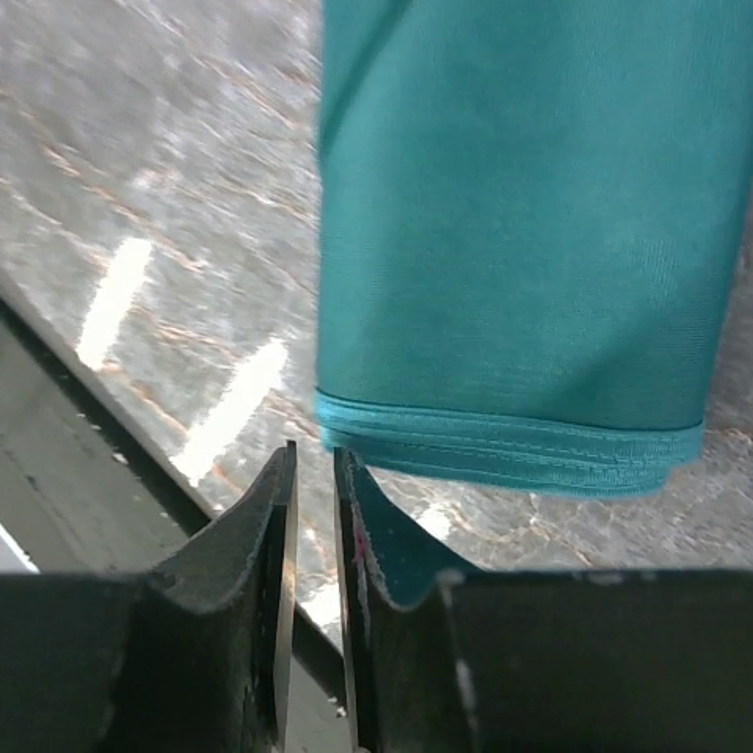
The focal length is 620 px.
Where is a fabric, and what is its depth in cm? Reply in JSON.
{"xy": [537, 163], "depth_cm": 12.4}
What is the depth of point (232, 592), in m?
0.068
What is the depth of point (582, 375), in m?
0.126
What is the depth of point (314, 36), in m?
0.151
